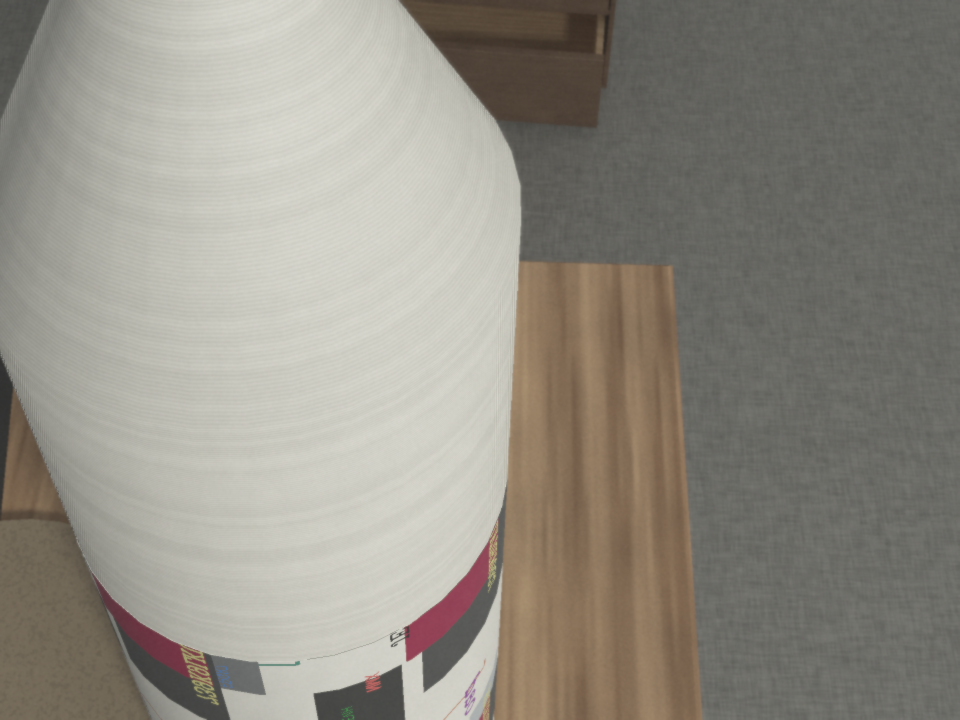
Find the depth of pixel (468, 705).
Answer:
13.4 inches
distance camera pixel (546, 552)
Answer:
18.3 inches
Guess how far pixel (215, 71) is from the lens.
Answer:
7.5 inches
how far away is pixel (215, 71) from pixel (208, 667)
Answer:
5.2 inches
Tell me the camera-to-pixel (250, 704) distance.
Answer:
11.5 inches
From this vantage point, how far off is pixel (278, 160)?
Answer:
7.8 inches
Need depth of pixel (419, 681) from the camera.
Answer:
11.9 inches
